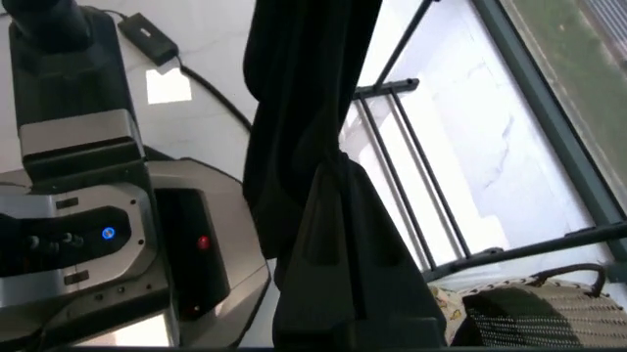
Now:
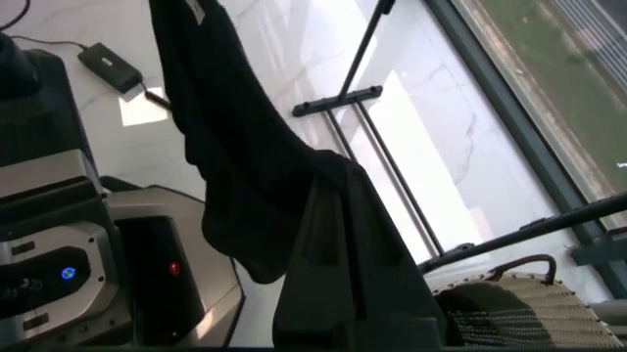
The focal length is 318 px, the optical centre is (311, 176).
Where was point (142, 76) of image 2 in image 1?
[178, 50]
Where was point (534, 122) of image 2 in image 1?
[575, 129]
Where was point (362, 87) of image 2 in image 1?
[399, 79]
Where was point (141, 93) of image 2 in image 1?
[176, 66]
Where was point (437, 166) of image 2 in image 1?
[469, 166]
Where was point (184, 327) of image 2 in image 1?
[209, 301]
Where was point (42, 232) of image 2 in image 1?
[86, 189]
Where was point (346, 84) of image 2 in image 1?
[383, 74]
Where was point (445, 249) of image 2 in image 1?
[472, 252]
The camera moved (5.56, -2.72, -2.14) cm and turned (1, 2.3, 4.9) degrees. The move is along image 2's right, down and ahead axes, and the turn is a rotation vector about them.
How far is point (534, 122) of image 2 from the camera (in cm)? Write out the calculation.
In image 1: (575, 129)
Lens distortion: too large to triangulate
Estimated depth ≈ 136.8 cm
